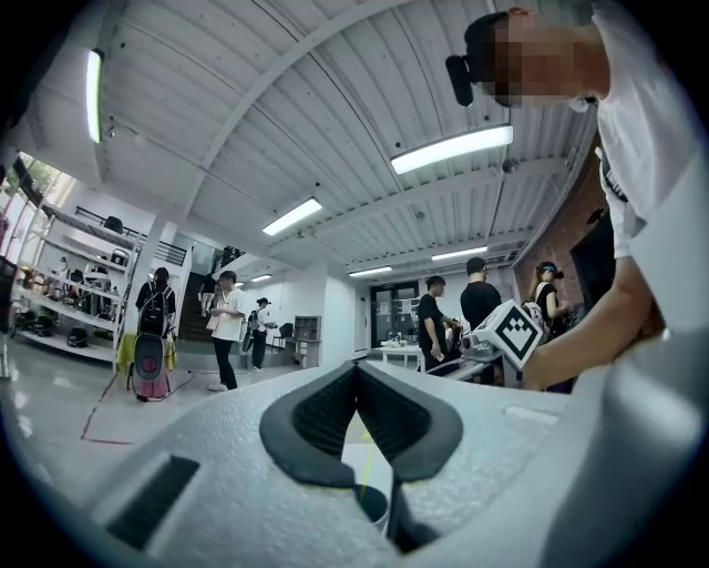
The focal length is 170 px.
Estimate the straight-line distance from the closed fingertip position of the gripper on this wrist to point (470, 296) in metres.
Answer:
1.709

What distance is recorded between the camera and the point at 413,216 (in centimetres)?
283.1

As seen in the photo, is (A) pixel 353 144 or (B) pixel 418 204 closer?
(A) pixel 353 144

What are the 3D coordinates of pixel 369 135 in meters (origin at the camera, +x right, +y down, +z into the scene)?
(0.156, -1.588, 1.469)

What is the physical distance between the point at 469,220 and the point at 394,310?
3060 mm

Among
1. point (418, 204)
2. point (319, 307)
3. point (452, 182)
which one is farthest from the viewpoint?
point (319, 307)

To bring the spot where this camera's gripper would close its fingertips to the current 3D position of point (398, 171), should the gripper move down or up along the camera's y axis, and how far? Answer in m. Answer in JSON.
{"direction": "up", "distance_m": 1.194}

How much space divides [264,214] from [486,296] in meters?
3.485

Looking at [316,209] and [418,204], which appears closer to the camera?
[316,209]

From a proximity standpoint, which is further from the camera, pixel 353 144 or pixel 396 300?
pixel 396 300

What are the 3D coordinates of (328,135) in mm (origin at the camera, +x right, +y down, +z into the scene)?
(-289, -1591, 1463)

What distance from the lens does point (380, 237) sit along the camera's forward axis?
3559mm

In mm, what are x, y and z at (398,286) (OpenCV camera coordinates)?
(1289, 133, 4899)

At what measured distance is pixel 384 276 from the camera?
16.559 feet

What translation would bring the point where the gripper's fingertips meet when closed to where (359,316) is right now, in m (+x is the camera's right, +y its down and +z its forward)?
(0.124, 0.977, 4.822)

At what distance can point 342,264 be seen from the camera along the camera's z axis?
490.0cm

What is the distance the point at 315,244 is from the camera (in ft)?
12.519

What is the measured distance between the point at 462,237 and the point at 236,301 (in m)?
4.467

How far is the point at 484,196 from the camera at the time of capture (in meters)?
2.142

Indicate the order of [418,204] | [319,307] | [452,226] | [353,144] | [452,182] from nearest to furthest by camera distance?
[353,144] < [452,182] < [418,204] < [452,226] < [319,307]

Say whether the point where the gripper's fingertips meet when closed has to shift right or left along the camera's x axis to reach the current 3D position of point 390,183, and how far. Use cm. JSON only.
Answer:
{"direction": "right", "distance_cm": 48.8}

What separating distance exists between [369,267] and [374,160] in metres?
3.070

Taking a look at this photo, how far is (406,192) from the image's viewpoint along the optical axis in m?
2.209

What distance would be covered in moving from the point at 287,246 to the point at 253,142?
7.448 ft

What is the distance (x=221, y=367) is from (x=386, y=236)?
3.733 meters

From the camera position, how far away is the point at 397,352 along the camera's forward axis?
6.969 feet

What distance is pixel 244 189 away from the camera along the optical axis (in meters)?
2.090
